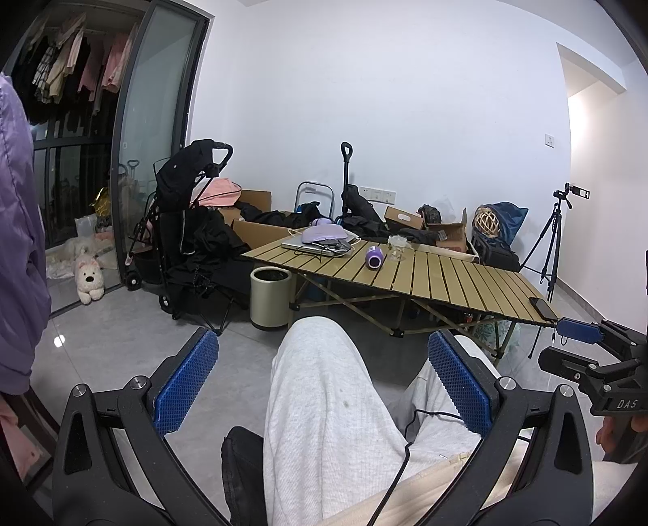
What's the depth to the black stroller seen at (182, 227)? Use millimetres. 1139 millimetres
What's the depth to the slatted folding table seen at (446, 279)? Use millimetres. 796 millimetres
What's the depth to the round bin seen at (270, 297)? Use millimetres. 1165 millimetres
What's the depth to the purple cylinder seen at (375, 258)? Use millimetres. 824 millimetres
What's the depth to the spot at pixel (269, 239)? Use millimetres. 1323 millimetres
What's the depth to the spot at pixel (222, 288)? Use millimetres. 1127 millimetres
